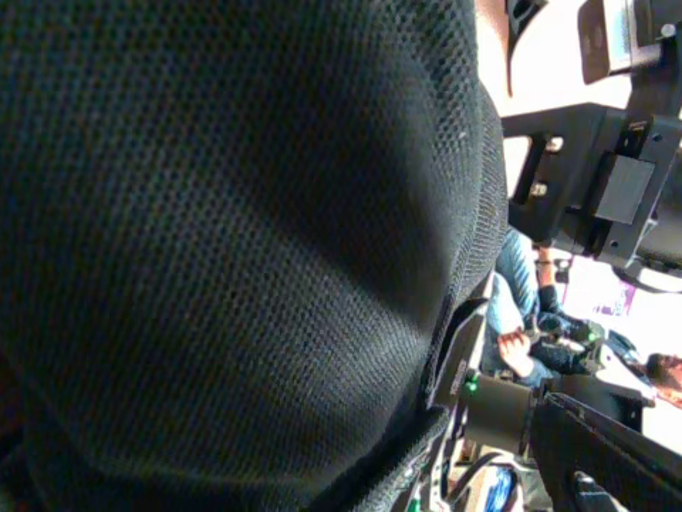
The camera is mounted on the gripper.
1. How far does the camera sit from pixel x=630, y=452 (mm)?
72
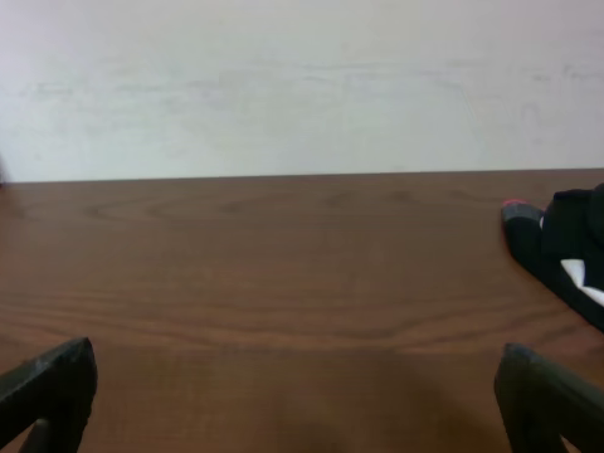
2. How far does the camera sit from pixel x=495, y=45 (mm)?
513
